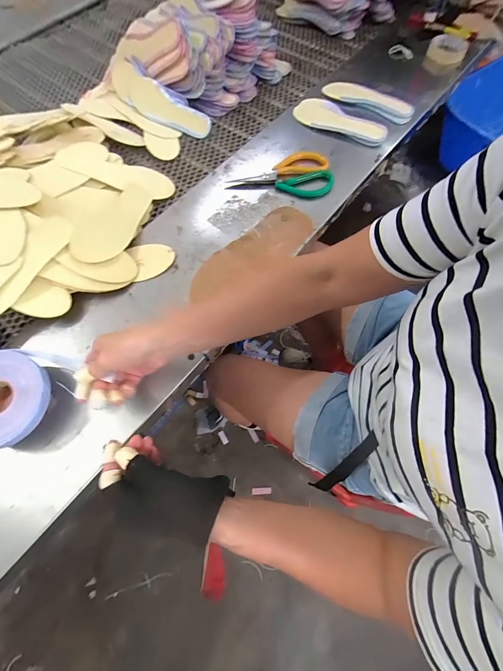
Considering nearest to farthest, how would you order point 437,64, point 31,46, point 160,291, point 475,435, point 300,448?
point 475,435
point 160,291
point 300,448
point 437,64
point 31,46

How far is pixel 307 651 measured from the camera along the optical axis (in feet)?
2.763

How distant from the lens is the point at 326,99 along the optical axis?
58.5 centimetres

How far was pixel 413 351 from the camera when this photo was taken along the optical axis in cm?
24.3

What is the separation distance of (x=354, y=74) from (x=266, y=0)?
416 mm

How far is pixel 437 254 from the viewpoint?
0.238 metres

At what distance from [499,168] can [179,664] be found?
1287 millimetres

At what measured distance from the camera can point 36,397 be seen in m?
0.337

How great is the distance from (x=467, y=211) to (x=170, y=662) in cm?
126.4

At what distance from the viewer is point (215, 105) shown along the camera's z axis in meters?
0.618

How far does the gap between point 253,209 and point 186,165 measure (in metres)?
0.202

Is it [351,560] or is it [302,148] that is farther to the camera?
[302,148]

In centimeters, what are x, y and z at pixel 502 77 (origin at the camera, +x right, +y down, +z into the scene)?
(73.5, -75.6, 82.5)

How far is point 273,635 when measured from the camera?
2.820ft

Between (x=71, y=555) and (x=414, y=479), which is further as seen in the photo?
(x=71, y=555)

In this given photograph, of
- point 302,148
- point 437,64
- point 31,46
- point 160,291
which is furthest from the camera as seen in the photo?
point 31,46

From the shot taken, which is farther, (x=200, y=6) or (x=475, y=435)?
(x=200, y=6)

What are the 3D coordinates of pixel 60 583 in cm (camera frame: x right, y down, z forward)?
(-58.4, 76.0, 86.2)

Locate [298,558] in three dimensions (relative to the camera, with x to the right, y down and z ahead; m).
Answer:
(0.045, 0.216, 0.273)

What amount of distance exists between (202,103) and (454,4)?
2.209 feet

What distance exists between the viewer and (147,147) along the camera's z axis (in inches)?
22.77

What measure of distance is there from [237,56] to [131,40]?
0.755 ft

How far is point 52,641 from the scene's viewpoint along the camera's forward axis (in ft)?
2.711
